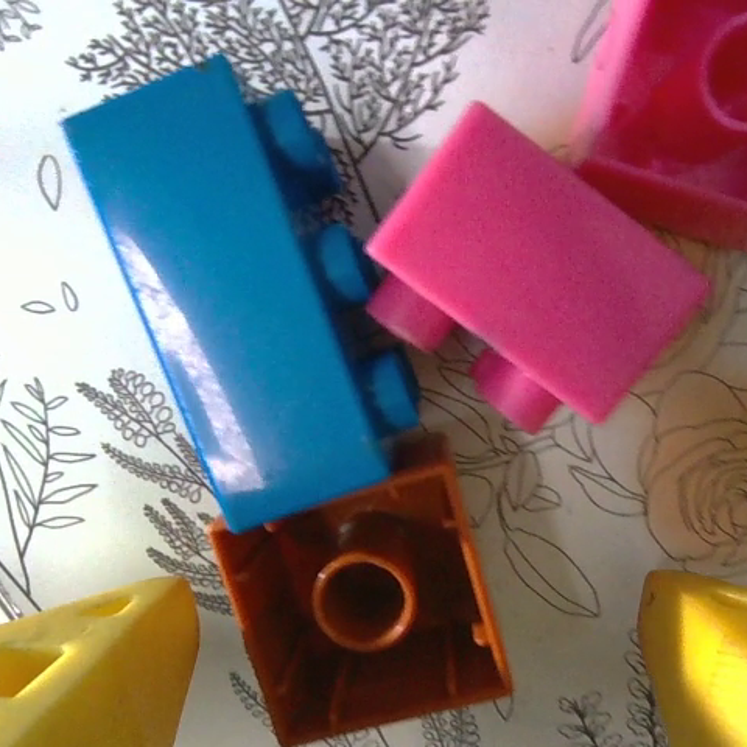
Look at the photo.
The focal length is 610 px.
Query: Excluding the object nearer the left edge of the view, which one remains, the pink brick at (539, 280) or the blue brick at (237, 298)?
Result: the pink brick
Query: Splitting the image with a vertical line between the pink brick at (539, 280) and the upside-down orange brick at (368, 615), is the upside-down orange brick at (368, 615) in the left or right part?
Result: left
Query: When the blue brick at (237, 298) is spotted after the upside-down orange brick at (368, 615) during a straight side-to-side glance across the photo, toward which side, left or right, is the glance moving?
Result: left
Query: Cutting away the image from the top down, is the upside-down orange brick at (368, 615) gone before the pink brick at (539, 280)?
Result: no
